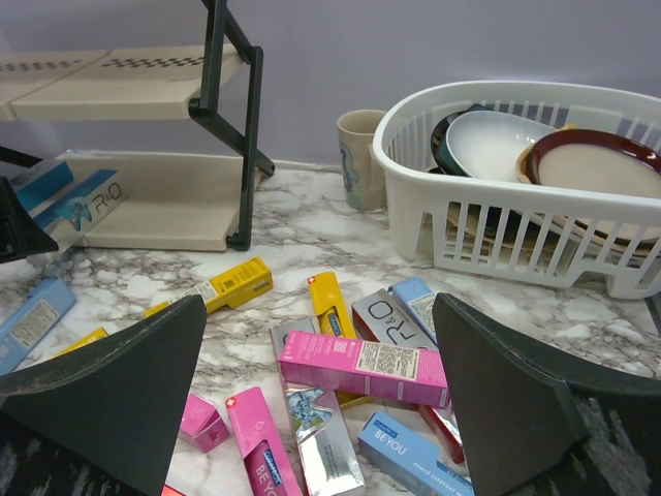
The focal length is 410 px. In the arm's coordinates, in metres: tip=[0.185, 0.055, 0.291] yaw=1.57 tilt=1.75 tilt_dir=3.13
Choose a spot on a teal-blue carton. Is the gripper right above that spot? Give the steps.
Teal-blue carton: pixel (398, 450)
Where the gripper would land: below the image
Offset right in the image ≈ 0.046 m
Offset up in the image ≈ 0.055 m
Image right, in the arm's axes = (cos(yaw), sin(yaw)) = (cos(1.57), sin(1.57)) = (0.001, 1.000)
Image up, in the arm's axes = (-sin(yaw), cos(yaw)) = (-1.000, 0.001)
Move = offset right × image right + offset up × image up = 0.046 × (0.001, 1.000) + 0.055 × (-1.000, 0.001) = (-0.055, 0.046) m
Target = tip + move = (0.185, 0.055) + (-0.055, 0.046) = (0.130, 0.101) m
Length of the move = √((-0.055)² + 0.046²) = 0.072 m
Lined up (within 0.02 m)? 0.072 ≥ 0.02, so no
